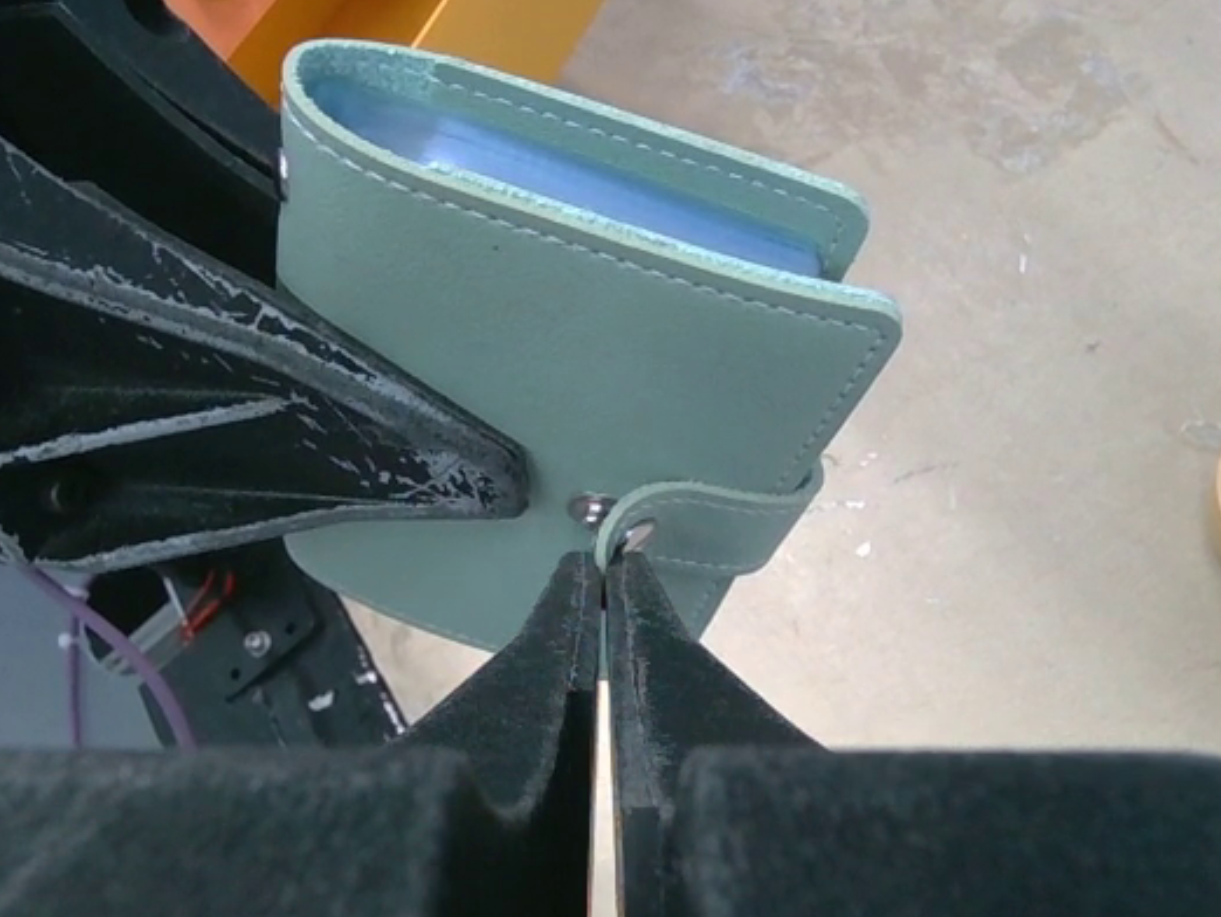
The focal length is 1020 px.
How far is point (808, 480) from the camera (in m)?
0.143
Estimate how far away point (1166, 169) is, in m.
0.468
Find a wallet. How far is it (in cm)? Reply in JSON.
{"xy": [578, 263], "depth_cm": 11.9}
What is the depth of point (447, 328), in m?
0.131
